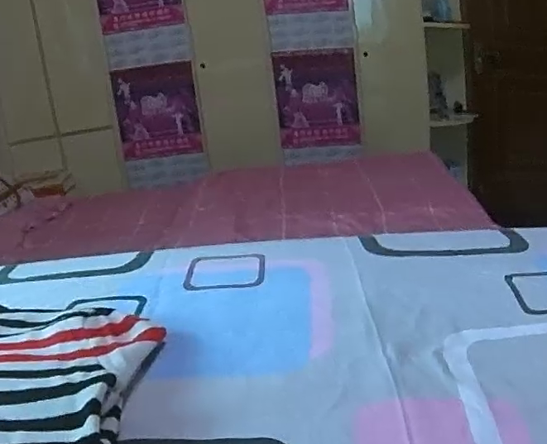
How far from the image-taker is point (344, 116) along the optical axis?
3043 millimetres

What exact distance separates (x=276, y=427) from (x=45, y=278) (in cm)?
52.9

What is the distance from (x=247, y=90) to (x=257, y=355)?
2502mm

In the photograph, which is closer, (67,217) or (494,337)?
(494,337)

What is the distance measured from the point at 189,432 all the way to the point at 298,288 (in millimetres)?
309

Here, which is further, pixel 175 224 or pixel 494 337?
pixel 175 224

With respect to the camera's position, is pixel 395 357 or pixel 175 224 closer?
pixel 395 357

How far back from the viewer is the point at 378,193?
2.049 meters

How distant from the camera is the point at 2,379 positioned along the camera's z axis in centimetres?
51.6

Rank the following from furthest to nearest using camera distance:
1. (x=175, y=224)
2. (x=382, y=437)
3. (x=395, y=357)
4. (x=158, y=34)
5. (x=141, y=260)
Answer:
(x=158, y=34) > (x=175, y=224) > (x=141, y=260) > (x=395, y=357) > (x=382, y=437)

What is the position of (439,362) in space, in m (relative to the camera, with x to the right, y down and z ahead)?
(0.165, 0.129, 0.586)

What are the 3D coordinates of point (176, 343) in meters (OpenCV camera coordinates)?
(-0.104, 0.131, 0.658)

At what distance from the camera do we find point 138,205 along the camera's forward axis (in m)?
2.327

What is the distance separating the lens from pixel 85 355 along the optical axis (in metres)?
0.553

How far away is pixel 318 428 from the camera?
493 mm

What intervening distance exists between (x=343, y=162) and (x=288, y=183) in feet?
1.184

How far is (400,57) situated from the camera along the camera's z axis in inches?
116.82

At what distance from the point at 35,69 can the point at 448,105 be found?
217.1cm

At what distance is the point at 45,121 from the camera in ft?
9.784

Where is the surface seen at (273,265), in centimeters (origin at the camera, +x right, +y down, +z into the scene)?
(0.0, 6.0, 85.3)

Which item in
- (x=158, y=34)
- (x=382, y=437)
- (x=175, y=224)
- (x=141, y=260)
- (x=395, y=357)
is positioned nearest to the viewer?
(x=382, y=437)

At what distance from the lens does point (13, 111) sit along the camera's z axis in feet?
9.663

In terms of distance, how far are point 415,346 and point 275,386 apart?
15.7 centimetres
